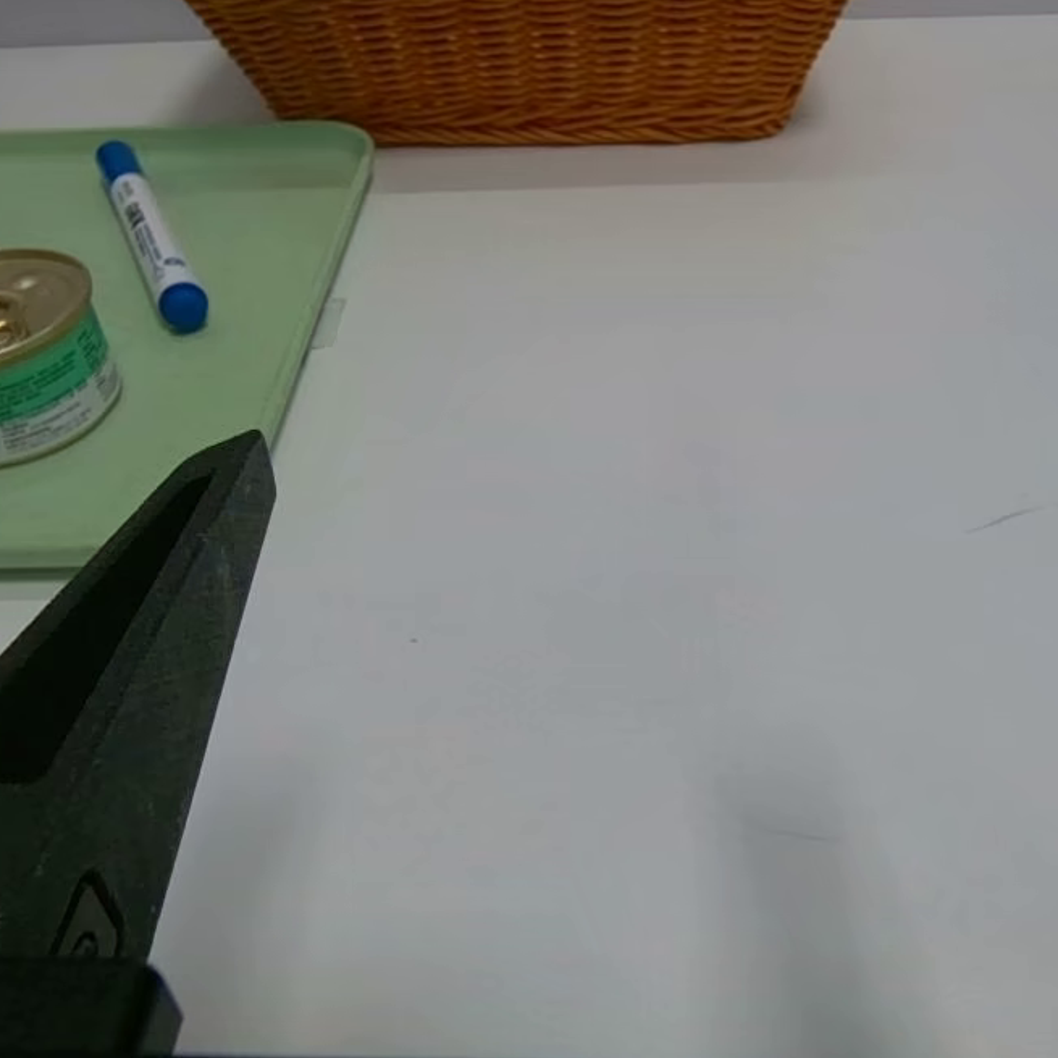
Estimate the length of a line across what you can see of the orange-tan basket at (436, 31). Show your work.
Actual size ≈ 24.4 cm
Opposite edges: (212, 32), (829, 32)
Size in the image = 829 - 212 = 617 px
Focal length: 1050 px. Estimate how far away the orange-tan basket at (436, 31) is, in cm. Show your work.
Distance from the camera = focal length · actual size / size in the image = 1050 · 24.4 / 617 = 41.5 cm
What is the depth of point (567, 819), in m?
0.214
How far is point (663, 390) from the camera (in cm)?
32.2
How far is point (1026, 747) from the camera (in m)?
0.223
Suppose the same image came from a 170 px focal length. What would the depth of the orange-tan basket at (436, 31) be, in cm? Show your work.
Distance from the camera = focal length · actual size / size in the image = 170 · 24.4 / 617 = 6.7 cm
